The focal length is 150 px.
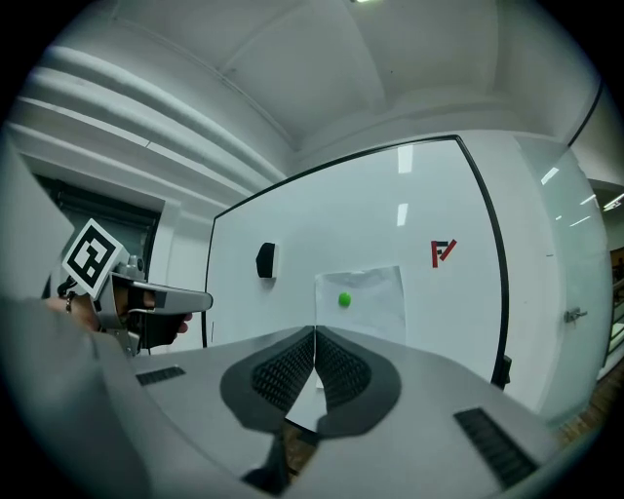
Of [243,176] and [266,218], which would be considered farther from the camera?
[243,176]

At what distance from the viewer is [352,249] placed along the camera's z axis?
36.3 cm

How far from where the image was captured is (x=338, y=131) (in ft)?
5.100

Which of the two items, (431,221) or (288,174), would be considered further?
(288,174)

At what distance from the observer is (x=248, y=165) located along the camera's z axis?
77.8 cm

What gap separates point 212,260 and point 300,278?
620 mm

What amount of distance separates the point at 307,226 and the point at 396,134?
63.54 inches

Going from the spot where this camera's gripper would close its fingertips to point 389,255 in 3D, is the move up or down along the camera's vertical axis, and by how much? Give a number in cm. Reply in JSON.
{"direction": "up", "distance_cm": 4.1}

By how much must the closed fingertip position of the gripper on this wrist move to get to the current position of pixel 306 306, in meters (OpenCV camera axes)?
(-0.012, 0.103, 0.289)

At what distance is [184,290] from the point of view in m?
0.141

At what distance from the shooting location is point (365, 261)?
342mm

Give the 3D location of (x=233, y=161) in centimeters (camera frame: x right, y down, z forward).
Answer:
(-50.8, -56.9, 78.4)

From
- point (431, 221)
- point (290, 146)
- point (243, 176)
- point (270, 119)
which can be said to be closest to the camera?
point (431, 221)

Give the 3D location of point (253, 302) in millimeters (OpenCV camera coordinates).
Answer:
(-223, 191, 504)

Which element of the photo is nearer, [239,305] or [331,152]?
[239,305]

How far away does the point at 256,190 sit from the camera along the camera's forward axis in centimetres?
102.3

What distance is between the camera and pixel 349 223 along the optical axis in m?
0.380

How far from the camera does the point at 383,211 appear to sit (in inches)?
13.40

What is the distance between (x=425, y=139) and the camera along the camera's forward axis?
304mm

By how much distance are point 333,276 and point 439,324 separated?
26.7cm

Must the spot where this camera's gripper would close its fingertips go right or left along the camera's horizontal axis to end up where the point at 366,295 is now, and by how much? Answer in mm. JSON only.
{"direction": "right", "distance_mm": 129}

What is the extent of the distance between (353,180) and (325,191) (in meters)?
0.092

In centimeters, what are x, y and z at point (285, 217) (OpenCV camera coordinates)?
(-9.9, -11.5, 50.0)

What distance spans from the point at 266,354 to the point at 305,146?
2.288m

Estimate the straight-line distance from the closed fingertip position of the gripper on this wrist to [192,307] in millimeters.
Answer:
149

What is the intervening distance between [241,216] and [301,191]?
34.6cm

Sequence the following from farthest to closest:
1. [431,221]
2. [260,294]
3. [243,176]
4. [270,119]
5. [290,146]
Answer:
[290,146] > [270,119] > [243,176] > [260,294] > [431,221]
